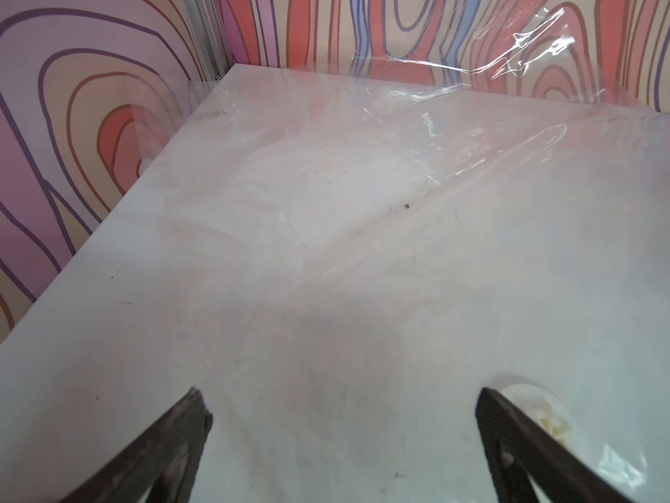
**Question:** How much larger is the depth of point (40, 232) than that of point (19, 32)? Roughly is fine.
**Answer:** 0.04 metres

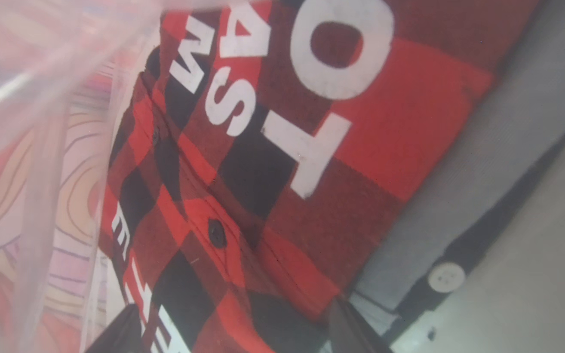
**Question:** How much larger is the depth of point (48, 342) than that of point (461, 38)? Roughly is fine.
**Answer:** 0.34 metres

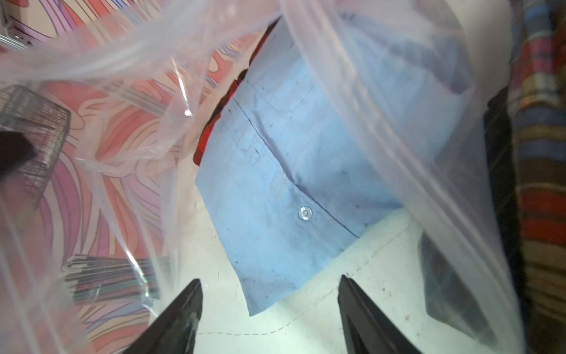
**Question:** How much larger is the depth of point (298, 288) than that of point (327, 119)? Roughly is fine.
**Answer:** 0.03 metres

